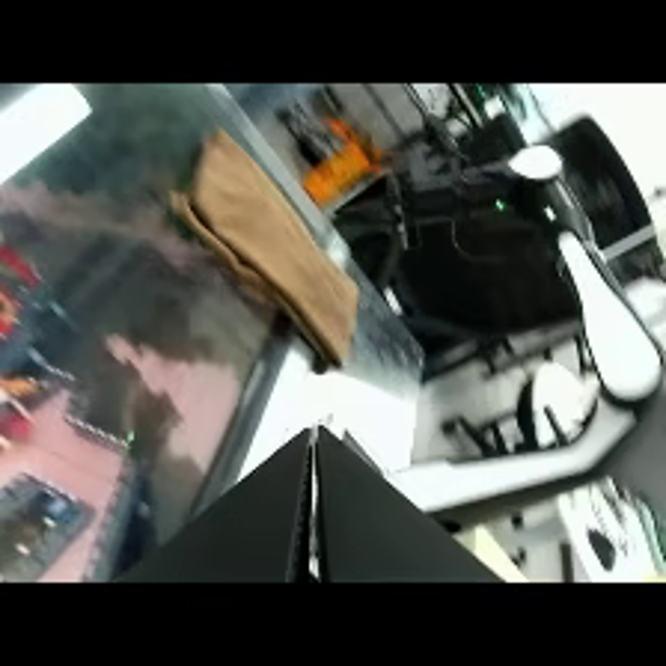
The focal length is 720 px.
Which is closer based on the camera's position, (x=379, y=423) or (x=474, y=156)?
(x=379, y=423)

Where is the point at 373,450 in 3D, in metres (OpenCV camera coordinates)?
(0.089, 0.149, 1.006)

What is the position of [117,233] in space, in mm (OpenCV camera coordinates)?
(-207, -120, 768)

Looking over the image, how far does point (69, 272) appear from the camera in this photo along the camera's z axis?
2.276ft

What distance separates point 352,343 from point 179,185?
0.37m

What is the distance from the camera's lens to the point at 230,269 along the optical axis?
36.18 inches

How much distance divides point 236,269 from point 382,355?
34.8 centimetres

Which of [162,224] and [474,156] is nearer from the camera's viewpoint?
[162,224]

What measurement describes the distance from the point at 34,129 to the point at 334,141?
80.57 inches

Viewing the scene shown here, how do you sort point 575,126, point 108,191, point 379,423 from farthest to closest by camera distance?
point 575,126 → point 379,423 → point 108,191

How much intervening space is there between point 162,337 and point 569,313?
1163 mm

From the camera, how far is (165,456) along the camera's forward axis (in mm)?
712

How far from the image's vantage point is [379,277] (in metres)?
1.76

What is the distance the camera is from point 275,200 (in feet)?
3.38

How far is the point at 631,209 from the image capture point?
1.58 m

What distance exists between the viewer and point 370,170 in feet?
8.30

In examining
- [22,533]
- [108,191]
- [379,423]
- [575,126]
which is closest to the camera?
[22,533]

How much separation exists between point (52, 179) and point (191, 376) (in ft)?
0.82

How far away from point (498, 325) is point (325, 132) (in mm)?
1272

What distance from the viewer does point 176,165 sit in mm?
903

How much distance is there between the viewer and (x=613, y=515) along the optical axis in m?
1.81

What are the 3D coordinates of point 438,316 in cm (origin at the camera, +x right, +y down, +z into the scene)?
(32.7, -7.1, 182.2)
